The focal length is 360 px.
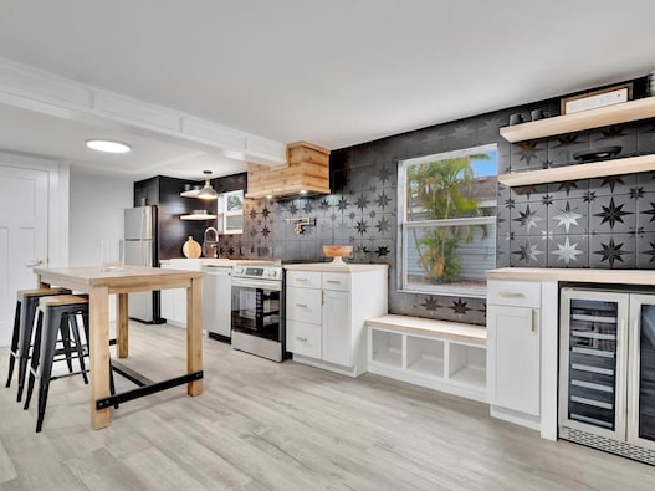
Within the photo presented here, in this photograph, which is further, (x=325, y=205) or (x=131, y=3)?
(x=325, y=205)

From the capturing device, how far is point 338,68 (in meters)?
2.34

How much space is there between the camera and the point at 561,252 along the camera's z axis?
2690 mm

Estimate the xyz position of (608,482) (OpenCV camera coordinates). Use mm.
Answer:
(1371, 1158, 1764)

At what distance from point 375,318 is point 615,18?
2.64 meters

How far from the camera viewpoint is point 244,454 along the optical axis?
2022 mm

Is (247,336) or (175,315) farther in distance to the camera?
(175,315)

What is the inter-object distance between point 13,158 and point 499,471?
5.54 meters

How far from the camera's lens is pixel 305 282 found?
3.52m

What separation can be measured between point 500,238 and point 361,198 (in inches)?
58.4

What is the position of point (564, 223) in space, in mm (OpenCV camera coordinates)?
(1759, -166, 2677)

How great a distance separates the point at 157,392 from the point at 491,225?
9.78 feet

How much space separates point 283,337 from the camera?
3.67 meters

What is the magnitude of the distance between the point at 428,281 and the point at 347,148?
171cm

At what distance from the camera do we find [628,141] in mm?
2442

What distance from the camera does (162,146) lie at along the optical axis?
3952 mm

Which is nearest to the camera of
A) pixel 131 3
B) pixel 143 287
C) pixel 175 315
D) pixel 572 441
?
pixel 131 3

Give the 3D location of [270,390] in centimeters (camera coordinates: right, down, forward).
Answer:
(-45, 116, 291)

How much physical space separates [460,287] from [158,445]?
2.57m

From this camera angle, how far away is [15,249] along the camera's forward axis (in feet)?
14.1

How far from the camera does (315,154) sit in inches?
159

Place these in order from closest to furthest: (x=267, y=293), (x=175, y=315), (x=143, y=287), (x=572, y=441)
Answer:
1. (x=572, y=441)
2. (x=143, y=287)
3. (x=267, y=293)
4. (x=175, y=315)

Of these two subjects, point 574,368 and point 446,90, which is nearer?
point 574,368
